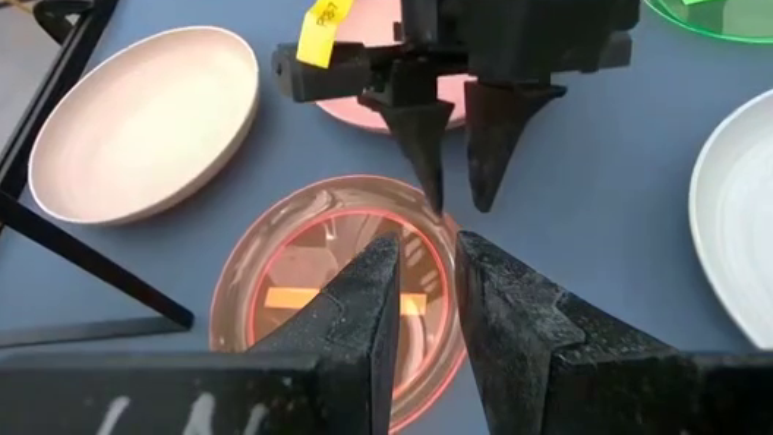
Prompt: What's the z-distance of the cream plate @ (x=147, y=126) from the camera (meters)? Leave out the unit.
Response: 0.401

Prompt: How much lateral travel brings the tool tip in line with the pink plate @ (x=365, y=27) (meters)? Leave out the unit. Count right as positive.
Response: -0.032

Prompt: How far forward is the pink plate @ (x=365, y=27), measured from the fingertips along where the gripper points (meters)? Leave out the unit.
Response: 0.321

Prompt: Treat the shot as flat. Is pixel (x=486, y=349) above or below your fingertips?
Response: Below.

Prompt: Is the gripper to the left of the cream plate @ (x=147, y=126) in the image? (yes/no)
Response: No.

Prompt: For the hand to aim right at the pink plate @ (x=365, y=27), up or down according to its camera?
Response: up

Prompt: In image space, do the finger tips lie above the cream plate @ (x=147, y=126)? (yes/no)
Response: No.

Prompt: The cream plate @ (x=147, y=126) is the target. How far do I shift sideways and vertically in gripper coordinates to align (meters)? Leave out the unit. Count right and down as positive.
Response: -0.218, 0.042

